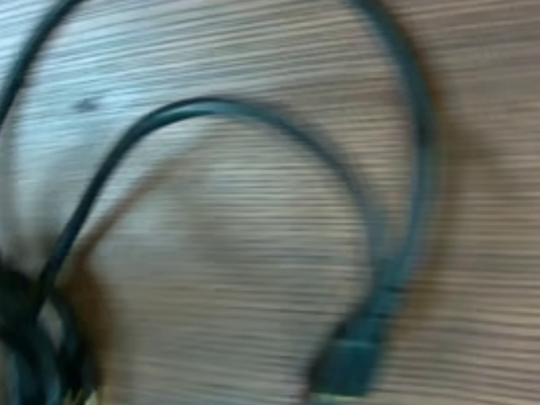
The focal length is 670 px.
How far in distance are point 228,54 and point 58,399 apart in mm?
146

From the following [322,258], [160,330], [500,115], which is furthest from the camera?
[160,330]

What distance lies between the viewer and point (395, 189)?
0.206 meters

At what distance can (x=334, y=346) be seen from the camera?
0.714 feet

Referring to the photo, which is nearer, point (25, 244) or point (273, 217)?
point (273, 217)

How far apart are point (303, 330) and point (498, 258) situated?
0.062 meters

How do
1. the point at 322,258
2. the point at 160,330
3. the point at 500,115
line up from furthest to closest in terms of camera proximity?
the point at 160,330 > the point at 322,258 > the point at 500,115

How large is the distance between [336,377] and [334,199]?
0.188ft

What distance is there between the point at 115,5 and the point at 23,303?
118mm

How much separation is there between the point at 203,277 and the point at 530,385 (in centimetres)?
10.4

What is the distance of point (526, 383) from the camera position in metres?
0.201

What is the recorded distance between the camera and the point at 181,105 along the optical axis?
22.6cm

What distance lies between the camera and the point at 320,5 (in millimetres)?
206

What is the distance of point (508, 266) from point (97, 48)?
15.1cm

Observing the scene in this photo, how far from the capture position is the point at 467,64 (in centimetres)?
19.5

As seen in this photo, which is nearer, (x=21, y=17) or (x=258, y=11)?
(x=258, y=11)

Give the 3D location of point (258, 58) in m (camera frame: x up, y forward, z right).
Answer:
(0.045, 0.215, -0.005)

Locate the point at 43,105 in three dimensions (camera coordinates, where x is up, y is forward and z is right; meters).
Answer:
(0.038, 0.246, -0.087)

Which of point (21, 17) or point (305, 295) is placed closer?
point (305, 295)

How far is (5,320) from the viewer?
9.45 inches

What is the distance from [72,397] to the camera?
25.6cm

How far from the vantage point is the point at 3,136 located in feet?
0.835

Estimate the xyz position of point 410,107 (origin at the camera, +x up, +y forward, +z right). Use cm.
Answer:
(2.7, 20.1, 3.8)
